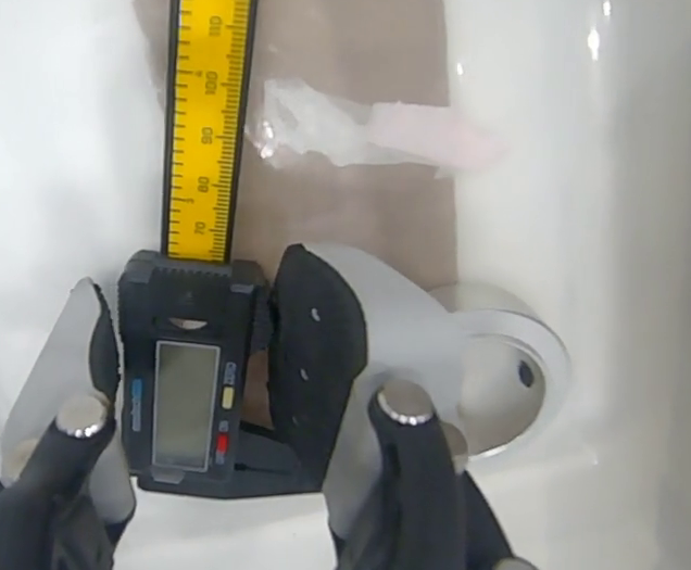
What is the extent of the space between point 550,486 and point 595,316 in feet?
0.207

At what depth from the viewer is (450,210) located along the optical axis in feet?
0.414

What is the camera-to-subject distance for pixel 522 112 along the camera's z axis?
0.119 metres

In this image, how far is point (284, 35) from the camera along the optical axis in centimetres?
10.1

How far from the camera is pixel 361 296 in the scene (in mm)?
98

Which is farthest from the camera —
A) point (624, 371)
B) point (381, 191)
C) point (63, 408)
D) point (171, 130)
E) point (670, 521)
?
point (670, 521)

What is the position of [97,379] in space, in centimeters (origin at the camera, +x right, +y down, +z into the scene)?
(-4.4, 1.7, 8.8)

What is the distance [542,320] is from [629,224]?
29mm

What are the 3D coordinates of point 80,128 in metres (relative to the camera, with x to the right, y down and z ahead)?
(-0.054, -0.034, 0.101)

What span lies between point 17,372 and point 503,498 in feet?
0.501

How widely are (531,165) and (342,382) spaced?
0.066 meters

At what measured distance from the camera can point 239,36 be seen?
0.093 m

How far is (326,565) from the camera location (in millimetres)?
181

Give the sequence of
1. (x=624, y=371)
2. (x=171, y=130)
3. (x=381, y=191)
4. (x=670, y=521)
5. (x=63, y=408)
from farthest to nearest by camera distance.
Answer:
(x=670, y=521), (x=624, y=371), (x=381, y=191), (x=171, y=130), (x=63, y=408)

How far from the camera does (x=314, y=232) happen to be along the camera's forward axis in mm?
122

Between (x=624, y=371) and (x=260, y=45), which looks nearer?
(x=260, y=45)

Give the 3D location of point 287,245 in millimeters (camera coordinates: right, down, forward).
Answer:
(-13, -9, 122)

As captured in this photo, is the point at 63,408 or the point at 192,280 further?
the point at 192,280

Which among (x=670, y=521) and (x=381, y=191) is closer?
(x=381, y=191)

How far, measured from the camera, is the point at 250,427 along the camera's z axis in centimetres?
12.7

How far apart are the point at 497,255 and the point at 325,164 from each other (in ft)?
0.156

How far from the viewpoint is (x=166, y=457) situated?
0.116 m

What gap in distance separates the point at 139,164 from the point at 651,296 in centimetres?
12.7
